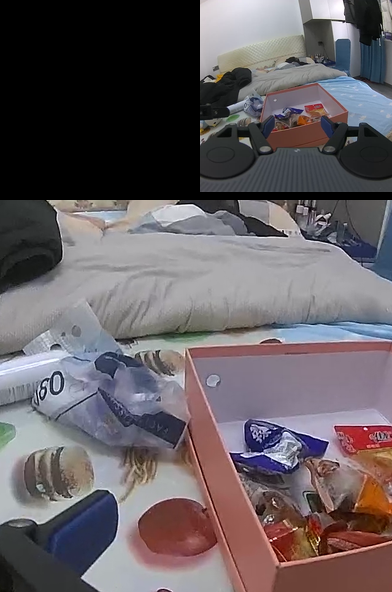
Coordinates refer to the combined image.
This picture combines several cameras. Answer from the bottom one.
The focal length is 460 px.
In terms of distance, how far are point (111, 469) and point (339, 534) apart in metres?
0.275

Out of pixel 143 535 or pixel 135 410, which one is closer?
pixel 143 535

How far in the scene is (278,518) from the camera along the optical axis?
0.418m

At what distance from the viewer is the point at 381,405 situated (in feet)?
2.145

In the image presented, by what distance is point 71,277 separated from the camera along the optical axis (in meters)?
0.819

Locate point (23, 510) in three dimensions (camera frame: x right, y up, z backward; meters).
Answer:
(-0.193, -0.124, -0.472)

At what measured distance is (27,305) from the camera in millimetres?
748

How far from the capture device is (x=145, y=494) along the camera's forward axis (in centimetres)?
51.0

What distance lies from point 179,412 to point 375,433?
279 mm

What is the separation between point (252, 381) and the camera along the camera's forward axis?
1.980 feet

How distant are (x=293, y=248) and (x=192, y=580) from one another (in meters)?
1.015

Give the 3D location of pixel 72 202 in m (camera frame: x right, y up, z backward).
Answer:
(-0.548, 0.813, -1.791)

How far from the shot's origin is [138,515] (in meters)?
0.484

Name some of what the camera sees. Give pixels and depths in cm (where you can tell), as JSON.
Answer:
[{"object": "fruit-print sheet", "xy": [47, 489], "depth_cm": 50.0}, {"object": "clear plastic bag", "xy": [120, 397]}]

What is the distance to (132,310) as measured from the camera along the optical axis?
2.671 ft

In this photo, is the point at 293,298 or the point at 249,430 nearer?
the point at 249,430

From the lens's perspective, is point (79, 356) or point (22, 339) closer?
point (79, 356)

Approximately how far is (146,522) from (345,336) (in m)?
0.587
